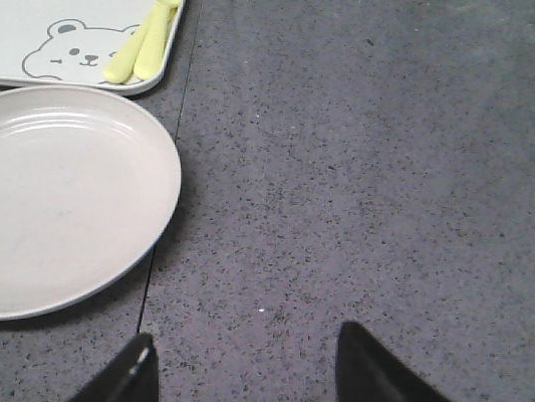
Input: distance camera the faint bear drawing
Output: 0.451 m
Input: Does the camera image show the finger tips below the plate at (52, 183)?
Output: yes
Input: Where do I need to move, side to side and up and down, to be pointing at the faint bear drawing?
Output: left: 0.151 m, up: 0.066 m
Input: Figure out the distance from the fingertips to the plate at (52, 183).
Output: 0.281 m
